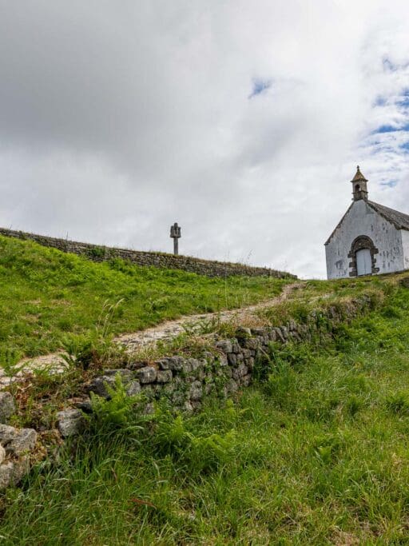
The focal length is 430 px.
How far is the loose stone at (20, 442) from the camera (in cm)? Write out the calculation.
Edge pixels: (34, 430), (13, 455)
Physical span ≈ 25.5 cm
Span in the image = sqrt((34 - 13)^2 + (455 - 430)^2) = 33 px
Depth = focal length * physical span / span in the image = 430 * 25.5 / 33 = 332.3 cm
